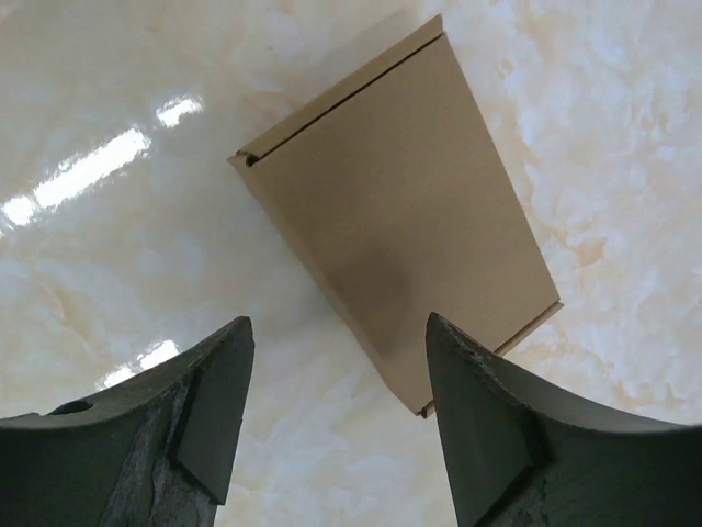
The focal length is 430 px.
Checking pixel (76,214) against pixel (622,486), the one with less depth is pixel (622,486).
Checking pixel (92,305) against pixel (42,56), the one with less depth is pixel (42,56).
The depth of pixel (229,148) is 6.2 inches.
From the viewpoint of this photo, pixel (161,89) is 5.8 inches away.
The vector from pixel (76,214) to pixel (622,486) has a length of 6.6 inches.
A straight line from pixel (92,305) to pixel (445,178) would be 5.4 inches long.
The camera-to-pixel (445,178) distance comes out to 6.1 inches.
